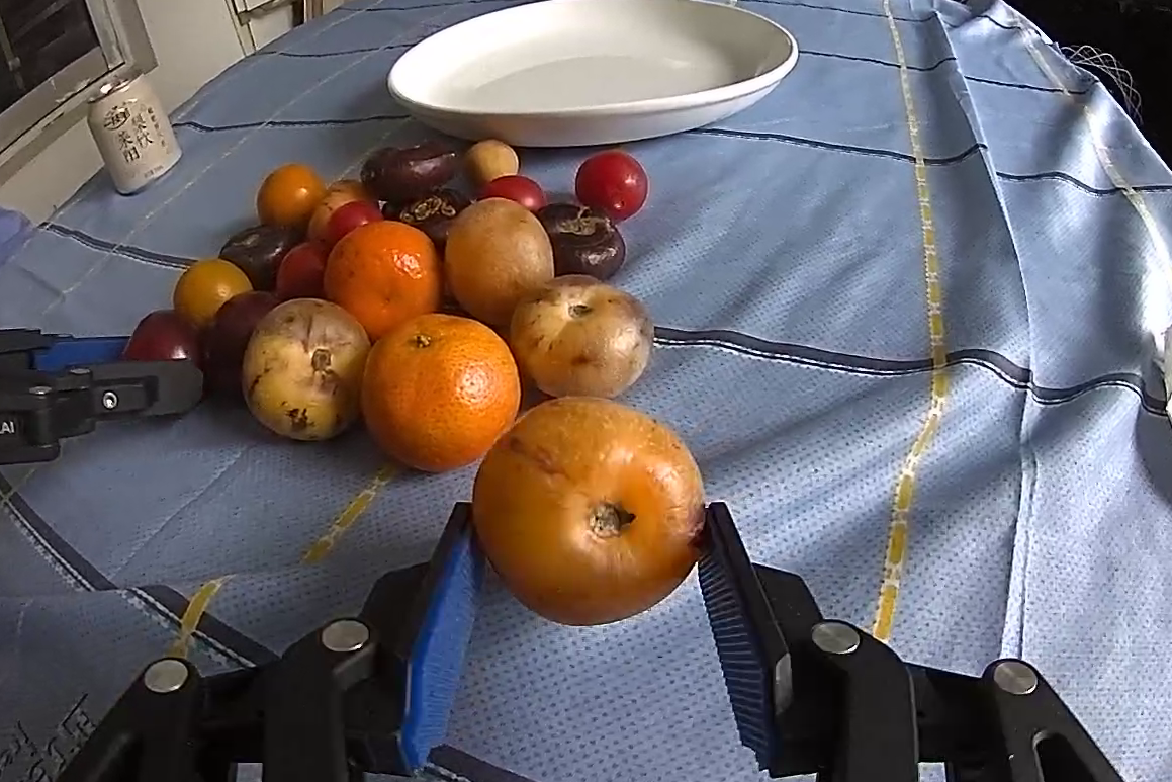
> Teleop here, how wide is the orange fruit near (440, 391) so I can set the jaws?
4.5 cm
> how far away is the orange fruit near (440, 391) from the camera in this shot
16.4 cm
